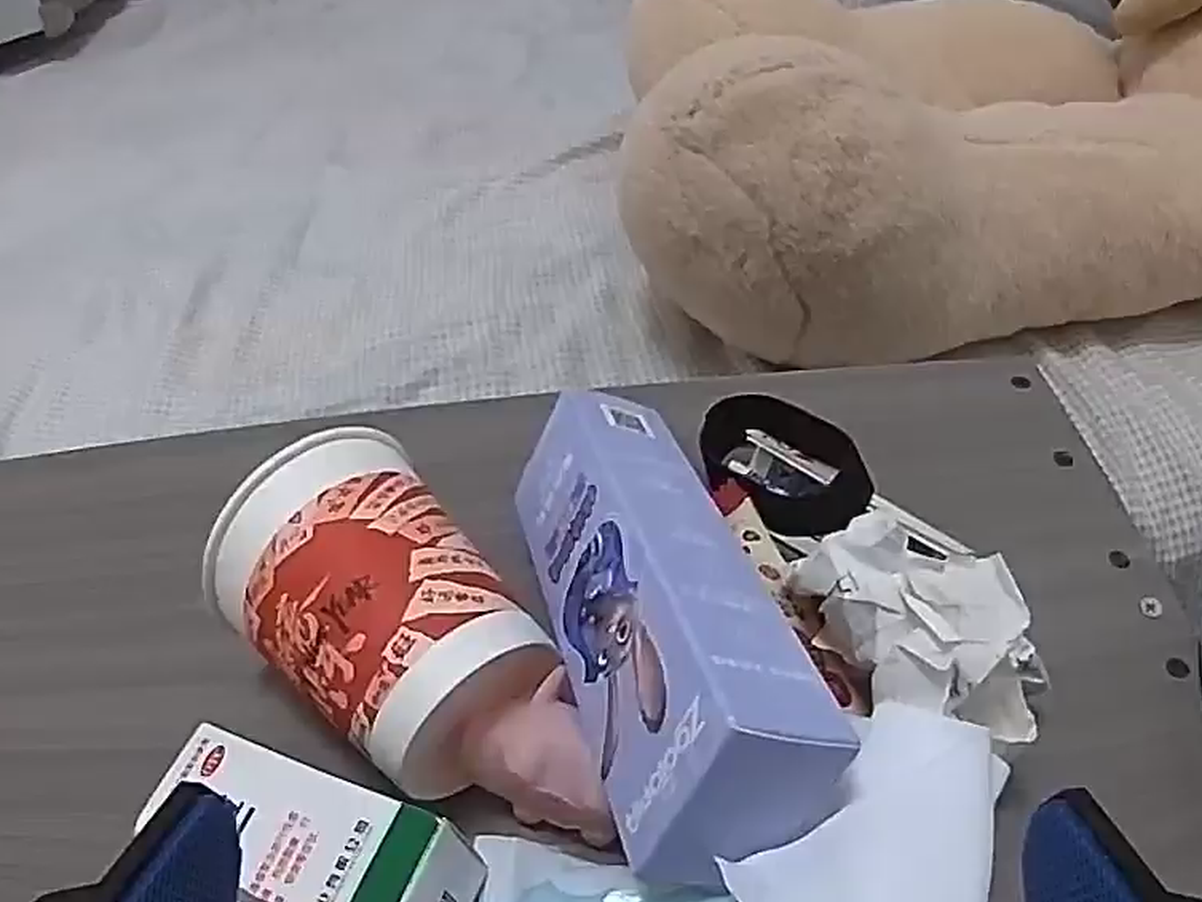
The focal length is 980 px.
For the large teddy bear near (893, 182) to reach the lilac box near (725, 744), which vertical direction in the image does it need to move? down
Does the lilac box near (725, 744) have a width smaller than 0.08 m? yes
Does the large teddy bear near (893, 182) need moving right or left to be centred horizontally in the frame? left
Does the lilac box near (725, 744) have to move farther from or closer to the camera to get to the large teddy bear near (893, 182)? farther
